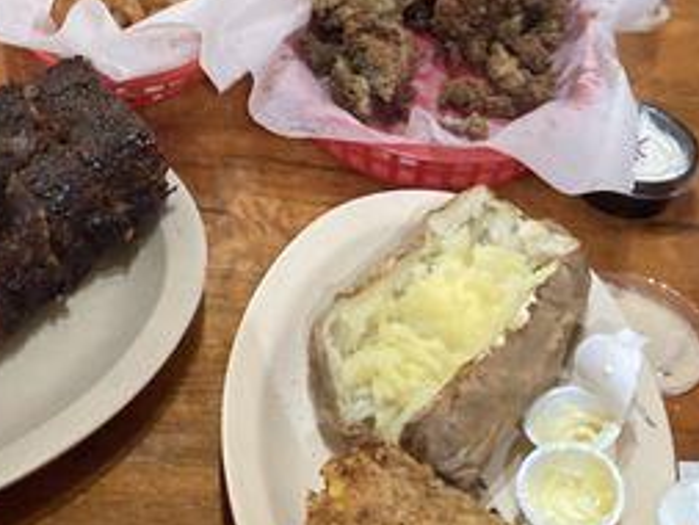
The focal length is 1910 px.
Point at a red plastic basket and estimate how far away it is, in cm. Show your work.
Position in the image: (426, 164)
Endpoints: (316, 142), (526, 172)
Span in pixels = sqrt((526 - 316)^2 + (172 - 142)^2) = 212 px
Real span ≈ 9.9 cm
Distance from the camera = focal length * real span / span in pixels = 1910 * 9.9 / 212 = 89.2 cm
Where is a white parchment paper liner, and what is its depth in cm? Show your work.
Position in the image: (584, 64)
Endpoints: (208, 42), (617, 59)
Span in pixels = sqrt((617 - 208)^2 + (59 - 42)^2) = 409 px
Real span ≈ 19.7 cm
Distance from the camera = focal length * real span / span in pixels = 1910 * 19.7 / 409 = 92.0 cm
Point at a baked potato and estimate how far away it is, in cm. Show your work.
Position in the image: (451, 335)
Endpoints: (343, 440), (562, 227)
Span in pixels = sqrt((562 - 343)^2 + (440 - 227)^2) = 305 px
Real span ≈ 12.3 cm
Distance from the camera = focal length * real span / span in pixels = 1910 * 12.3 / 305 = 77.0 cm
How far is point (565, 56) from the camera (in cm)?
93.5
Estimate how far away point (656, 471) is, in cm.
74.0
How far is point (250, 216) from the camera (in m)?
0.879
